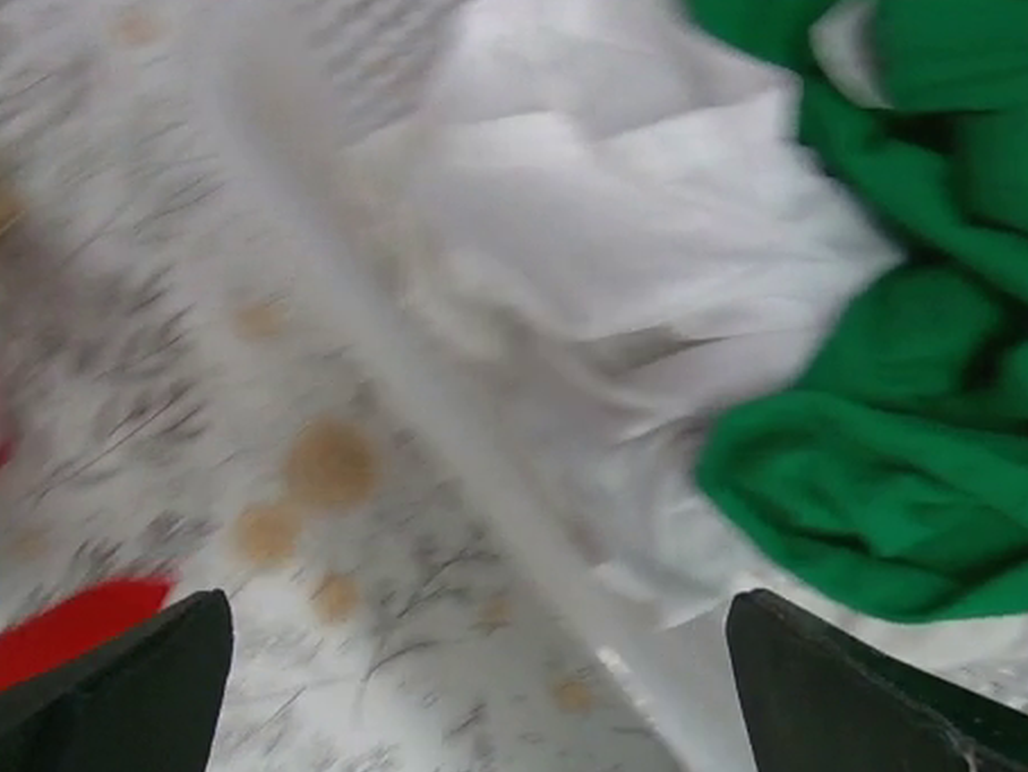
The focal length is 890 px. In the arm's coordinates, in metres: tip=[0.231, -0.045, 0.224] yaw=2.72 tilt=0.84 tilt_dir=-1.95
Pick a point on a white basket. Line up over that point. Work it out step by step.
White basket: pixel (313, 48)
Spot straight below the gripper: (506, 551)
Gap right in the picture ≈ -0.067 m
Gap up in the picture ≈ 0.169 m
Picture right, in the arm's axes = (cos(yaw), sin(yaw)) = (cos(2.72), sin(2.72)) = (-0.912, 0.409)
Picture up, in the arm's axes = (-sin(yaw), cos(yaw)) = (-0.409, -0.912)
Move = gap right * picture right + gap up * picture up = -0.067 * (-0.912, 0.409) + 0.169 * (-0.409, -0.912) = (-0.008, -0.182) m
New position = tip + move = (0.231, -0.045) + (-0.008, -0.182) = (0.223, -0.227) m
Distance to move = sqrt((-0.008)^2 + (-0.182)^2) = 0.182 m
Lined up already (within 0.02 m)? 0.182 >= 0.02, so no
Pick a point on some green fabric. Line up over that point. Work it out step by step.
Green fabric: pixel (983, 451)
Spot straight below the gripper: (506, 551)
Gap right in the picture ≈ 0.130 m
Gap up in the picture ≈ 0.029 m
Picture right, in the arm's axes = (cos(yaw), sin(yaw)) = (cos(2.72), sin(2.72)) = (-0.912, 0.409)
Picture up, in the arm's axes = (-sin(yaw), cos(yaw)) = (-0.409, -0.912)
Move = gap right * picture right + gap up * picture up = 0.130 * (-0.912, 0.409) + 0.029 * (-0.409, -0.912) = (-0.130, 0.027) m
New position = tip + move = (0.231, -0.045) + (-0.130, 0.027) = (0.101, -0.018) m
Distance to move = sqrt((-0.130)^2 + 0.027^2) = 0.133 m
Lined up already (within 0.02 m)? 0.133 >= 0.02, so no
